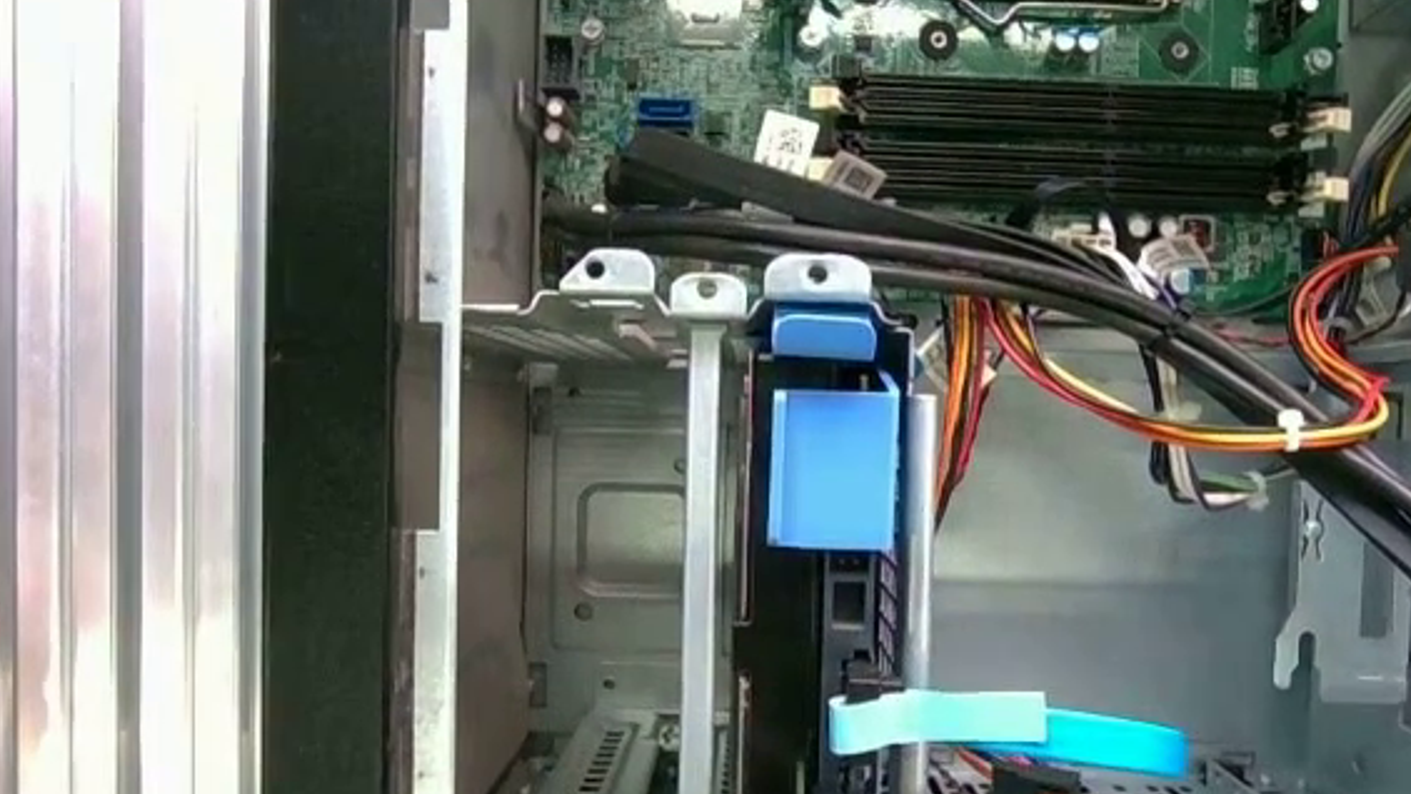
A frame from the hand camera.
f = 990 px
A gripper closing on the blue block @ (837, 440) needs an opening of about 2 cm.
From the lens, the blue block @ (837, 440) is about 16 cm away.
